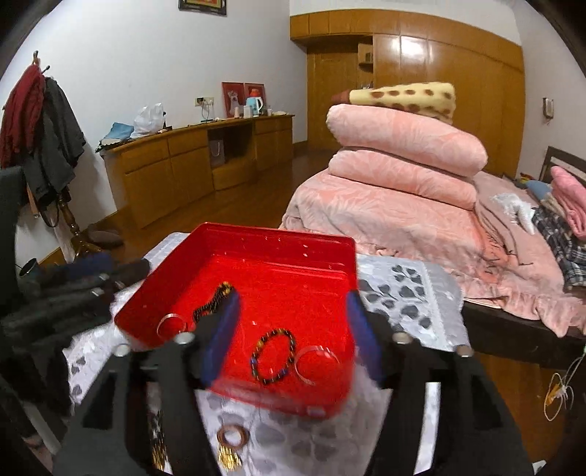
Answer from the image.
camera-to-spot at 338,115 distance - 0.762m
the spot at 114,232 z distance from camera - 1.360m
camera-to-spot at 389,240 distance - 0.659m
